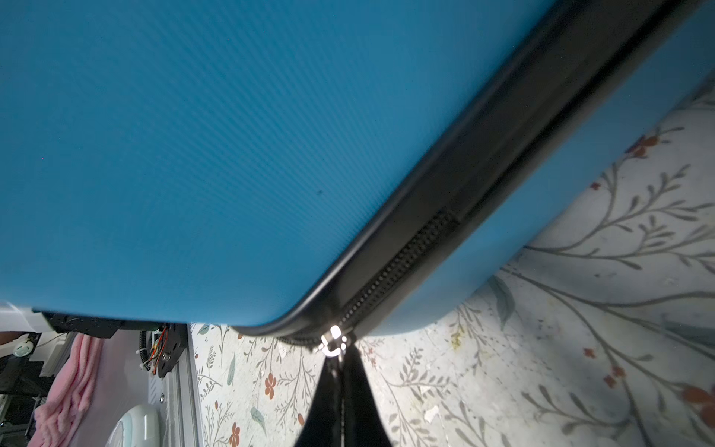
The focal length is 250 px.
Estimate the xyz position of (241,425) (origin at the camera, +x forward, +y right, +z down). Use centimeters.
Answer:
(24.1, -10.0, 18.8)

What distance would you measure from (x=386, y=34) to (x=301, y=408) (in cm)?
24.1

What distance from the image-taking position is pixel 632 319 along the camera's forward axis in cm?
10.9

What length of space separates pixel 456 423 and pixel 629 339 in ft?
0.291

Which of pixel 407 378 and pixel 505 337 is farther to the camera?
pixel 407 378

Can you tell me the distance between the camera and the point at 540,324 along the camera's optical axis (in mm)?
128

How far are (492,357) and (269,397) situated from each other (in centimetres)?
19.6

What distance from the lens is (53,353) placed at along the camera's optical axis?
930 millimetres

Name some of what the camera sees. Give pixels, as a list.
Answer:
- black zipper track [402,266]

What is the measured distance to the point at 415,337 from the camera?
165 mm

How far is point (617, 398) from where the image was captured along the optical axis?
10.5 cm

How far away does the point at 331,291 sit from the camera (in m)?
0.083

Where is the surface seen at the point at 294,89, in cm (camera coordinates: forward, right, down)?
(4.6, -0.9, -2.2)

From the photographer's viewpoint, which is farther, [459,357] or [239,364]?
[239,364]

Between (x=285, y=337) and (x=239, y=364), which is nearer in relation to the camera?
(x=285, y=337)

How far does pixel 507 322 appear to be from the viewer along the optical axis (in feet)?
0.449

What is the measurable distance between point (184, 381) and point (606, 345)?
1.414 ft

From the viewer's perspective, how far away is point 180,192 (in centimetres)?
5.0
